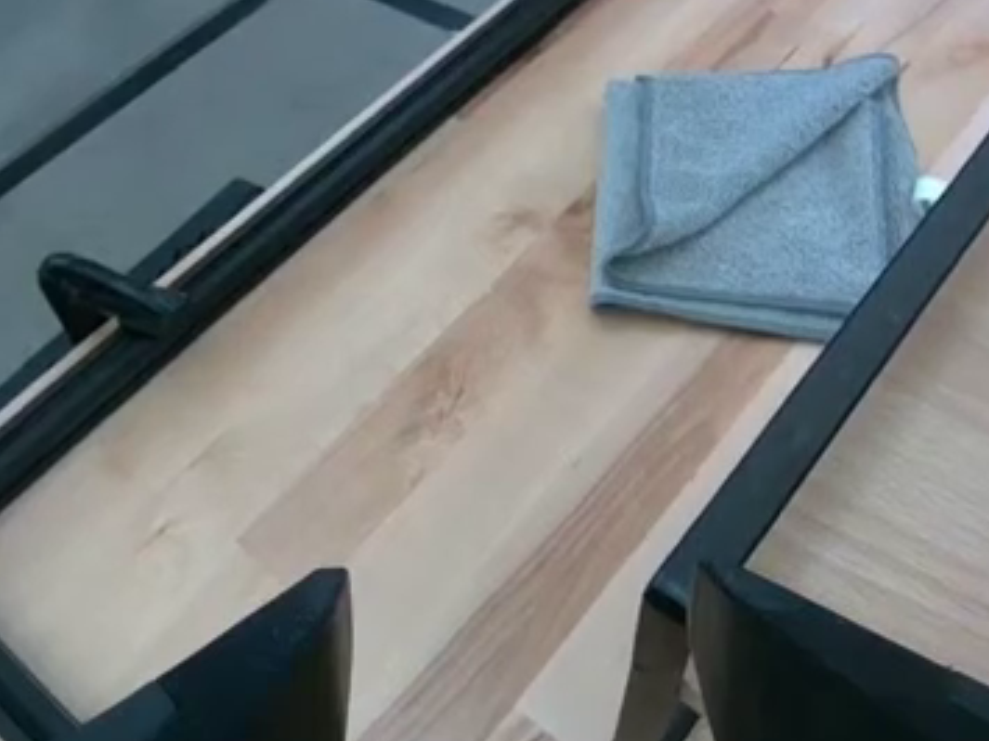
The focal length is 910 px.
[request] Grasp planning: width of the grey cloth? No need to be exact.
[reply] around 15cm
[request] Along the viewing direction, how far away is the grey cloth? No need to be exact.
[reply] around 44cm
